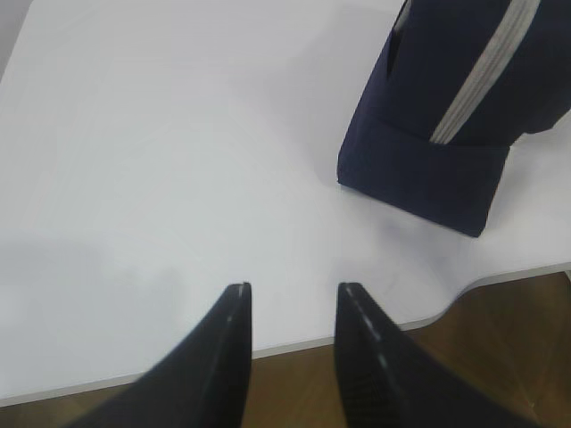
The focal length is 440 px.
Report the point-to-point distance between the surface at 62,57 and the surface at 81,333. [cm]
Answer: 36.8
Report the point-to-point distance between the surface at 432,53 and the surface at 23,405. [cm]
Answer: 35.7
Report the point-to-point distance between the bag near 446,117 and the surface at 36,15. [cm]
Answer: 57.9
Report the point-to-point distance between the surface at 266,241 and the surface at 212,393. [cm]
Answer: 30.3
